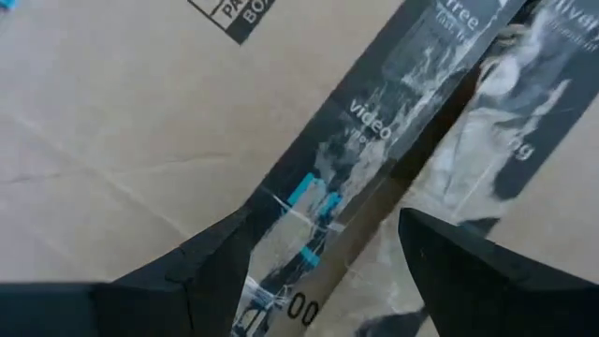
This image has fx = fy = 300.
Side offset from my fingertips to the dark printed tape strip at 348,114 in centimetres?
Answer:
right: 0.7
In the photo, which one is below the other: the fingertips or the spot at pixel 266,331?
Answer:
the spot at pixel 266,331
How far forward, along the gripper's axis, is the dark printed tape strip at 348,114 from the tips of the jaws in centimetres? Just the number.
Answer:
1.5
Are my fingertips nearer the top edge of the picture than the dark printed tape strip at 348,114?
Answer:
no
